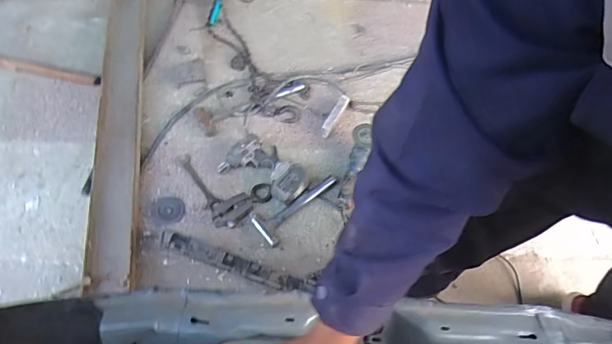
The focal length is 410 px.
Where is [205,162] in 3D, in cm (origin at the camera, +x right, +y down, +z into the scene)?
(-32.8, -3.0, 132.9)

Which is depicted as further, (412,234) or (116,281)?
(116,281)

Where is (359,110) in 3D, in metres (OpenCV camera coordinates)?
(0.191, -0.219, 1.460)

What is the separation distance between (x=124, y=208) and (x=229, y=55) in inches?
28.37

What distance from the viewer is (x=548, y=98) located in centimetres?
25.3

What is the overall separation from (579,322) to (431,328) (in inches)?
10.22

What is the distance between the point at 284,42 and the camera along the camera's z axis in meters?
1.62

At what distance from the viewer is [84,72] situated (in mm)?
1499

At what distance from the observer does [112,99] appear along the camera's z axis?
1427 mm

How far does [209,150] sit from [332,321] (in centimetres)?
101.7

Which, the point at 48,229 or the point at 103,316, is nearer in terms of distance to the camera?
the point at 103,316

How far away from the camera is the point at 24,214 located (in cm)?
119.9

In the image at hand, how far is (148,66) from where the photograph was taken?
1506mm

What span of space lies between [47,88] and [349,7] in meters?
1.21

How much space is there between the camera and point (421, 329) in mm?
660

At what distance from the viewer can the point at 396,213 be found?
14.70 inches

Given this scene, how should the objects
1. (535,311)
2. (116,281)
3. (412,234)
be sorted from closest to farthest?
1. (412,234)
2. (535,311)
3. (116,281)

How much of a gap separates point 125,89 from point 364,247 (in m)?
1.32

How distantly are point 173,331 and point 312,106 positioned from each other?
3.374 ft

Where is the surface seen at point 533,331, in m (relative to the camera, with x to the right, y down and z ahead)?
(0.376, 0.264, 0.675)

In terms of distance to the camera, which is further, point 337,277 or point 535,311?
point 535,311

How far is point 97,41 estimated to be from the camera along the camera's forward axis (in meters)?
1.57

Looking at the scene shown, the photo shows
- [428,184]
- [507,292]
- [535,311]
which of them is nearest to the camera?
[428,184]
